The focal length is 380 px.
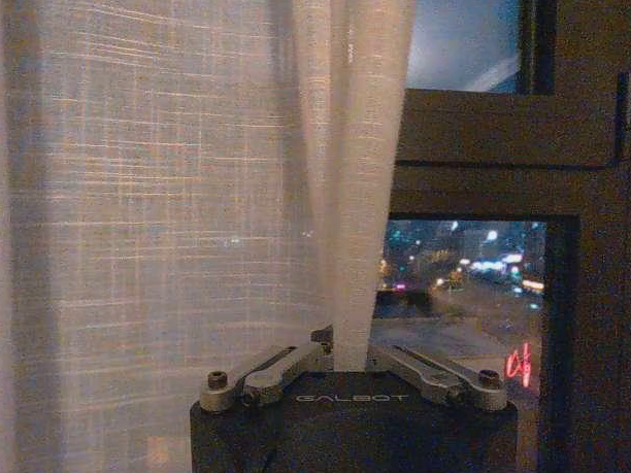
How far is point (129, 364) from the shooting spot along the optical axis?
32.7 centimetres

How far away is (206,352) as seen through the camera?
0.334 meters

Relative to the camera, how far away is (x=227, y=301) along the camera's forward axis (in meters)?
0.338

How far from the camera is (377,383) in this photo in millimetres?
184

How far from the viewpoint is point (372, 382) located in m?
0.186

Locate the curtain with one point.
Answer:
(194, 197)

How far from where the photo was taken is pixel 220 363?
13.14 inches
